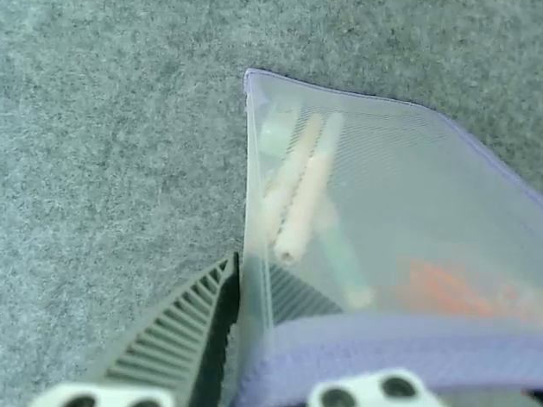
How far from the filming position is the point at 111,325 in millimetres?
250

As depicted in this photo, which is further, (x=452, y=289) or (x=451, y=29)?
(x=451, y=29)

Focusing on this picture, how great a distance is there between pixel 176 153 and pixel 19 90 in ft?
0.313

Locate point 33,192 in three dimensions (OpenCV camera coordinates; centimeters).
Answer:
(-14.3, -0.6, 23.5)

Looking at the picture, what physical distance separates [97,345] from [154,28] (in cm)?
20.0

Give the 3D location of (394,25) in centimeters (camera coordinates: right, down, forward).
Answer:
(8.0, -11.6, 25.5)

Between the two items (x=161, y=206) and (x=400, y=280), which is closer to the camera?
(x=400, y=280)

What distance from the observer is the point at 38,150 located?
233 mm

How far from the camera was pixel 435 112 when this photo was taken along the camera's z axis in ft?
0.782

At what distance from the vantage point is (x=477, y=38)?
264mm

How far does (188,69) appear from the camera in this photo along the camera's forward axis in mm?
239

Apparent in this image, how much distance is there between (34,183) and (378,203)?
0.199 meters

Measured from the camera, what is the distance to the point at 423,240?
18.6 cm

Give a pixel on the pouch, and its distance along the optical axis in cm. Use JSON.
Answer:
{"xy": [385, 185], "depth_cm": 18.9}

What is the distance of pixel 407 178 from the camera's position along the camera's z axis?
0.625ft

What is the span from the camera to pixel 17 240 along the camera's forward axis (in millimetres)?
237

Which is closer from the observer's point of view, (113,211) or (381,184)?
(381,184)
